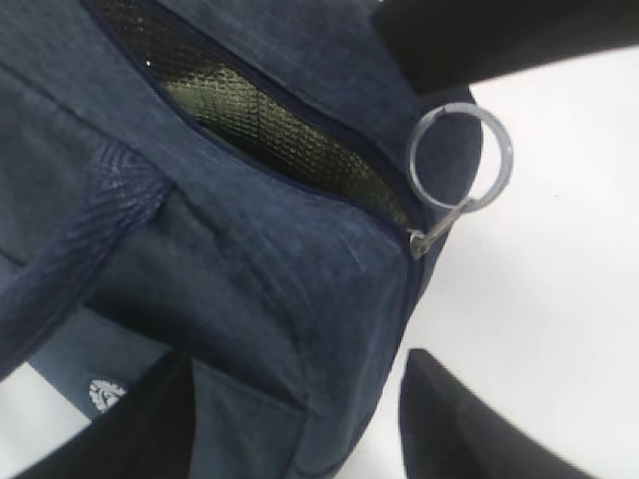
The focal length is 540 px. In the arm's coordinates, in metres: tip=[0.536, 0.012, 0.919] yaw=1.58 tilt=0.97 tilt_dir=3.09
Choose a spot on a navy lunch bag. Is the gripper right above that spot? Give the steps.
Navy lunch bag: pixel (257, 264)
Where the gripper would land: (284, 430)
Offset right in the picture: about -0.011 m
Offset up in the picture: about 0.017 m
Picture right, in the arm's axes = (cos(yaw), sin(yaw)) = (cos(1.58), sin(1.58)) = (-0.009, 1.000)
Picture up, in the arm's axes = (-sin(yaw), cos(yaw)) = (-1.000, -0.009)
Move = offset right * picture right + offset up * picture up = -0.011 * (-0.009, 1.000) + 0.017 * (-1.000, -0.009) = (-0.017, -0.011) m
Target = tip + move = (0.536, 0.012) + (-0.017, -0.011) = (0.519, 0.001) m
Distance to move = sqrt((-0.017)^2 + (-0.011)^2) = 0.02025 m
Lined up (within 0.02 m)? 0.02025 >= 0.02, so no
